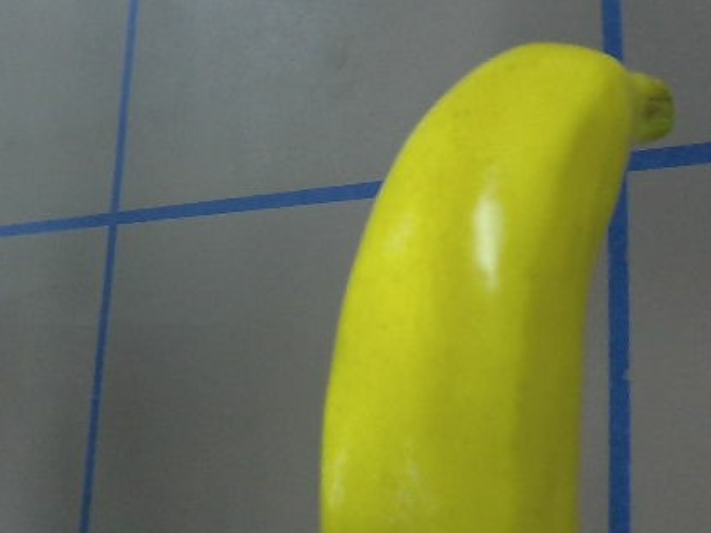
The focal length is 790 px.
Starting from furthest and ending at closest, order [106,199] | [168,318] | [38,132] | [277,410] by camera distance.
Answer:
[38,132] > [106,199] > [168,318] > [277,410]

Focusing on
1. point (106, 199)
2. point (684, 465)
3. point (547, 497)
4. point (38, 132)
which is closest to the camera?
point (547, 497)

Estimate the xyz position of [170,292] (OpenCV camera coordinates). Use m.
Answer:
(-0.133, 0.019, 0.574)

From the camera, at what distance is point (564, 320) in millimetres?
116

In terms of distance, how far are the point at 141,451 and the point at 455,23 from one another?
0.364 m

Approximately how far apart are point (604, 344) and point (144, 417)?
13.43 inches

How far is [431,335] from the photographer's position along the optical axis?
113 mm

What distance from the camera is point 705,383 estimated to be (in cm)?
34.6

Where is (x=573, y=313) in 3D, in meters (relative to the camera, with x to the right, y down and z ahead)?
(0.033, 0.007, 0.117)

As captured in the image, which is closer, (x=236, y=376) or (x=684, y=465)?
(x=684, y=465)

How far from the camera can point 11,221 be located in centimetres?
71.8

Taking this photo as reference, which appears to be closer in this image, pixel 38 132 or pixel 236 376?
pixel 236 376

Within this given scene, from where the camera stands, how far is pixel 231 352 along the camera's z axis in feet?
1.736

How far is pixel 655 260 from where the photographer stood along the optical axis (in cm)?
36.6

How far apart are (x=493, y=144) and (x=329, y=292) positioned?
36.5 cm

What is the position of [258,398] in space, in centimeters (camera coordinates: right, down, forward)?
(-6.1, 8.4, 50.9)

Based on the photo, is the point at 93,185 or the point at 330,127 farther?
the point at 93,185

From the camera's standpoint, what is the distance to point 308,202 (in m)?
0.505

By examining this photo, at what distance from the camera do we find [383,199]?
0.133m

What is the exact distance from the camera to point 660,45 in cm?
37.7

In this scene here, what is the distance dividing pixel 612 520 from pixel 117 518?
36.4cm

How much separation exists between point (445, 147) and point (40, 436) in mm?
603

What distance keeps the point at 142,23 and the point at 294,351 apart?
318mm
